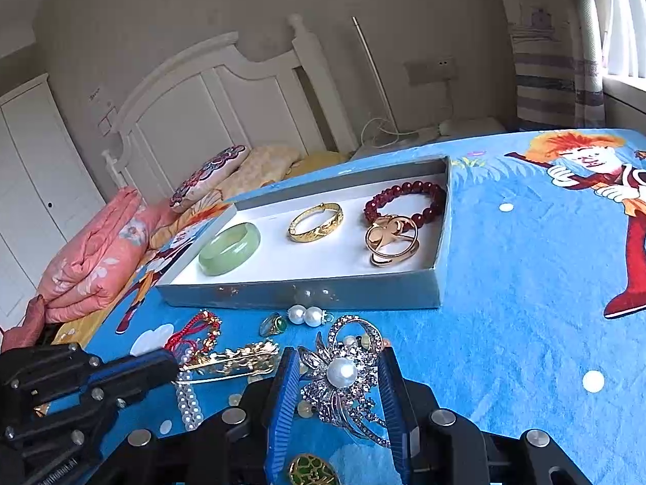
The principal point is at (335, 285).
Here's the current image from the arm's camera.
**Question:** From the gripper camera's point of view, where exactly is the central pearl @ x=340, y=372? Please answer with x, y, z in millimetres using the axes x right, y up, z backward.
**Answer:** (1, -33, -110)

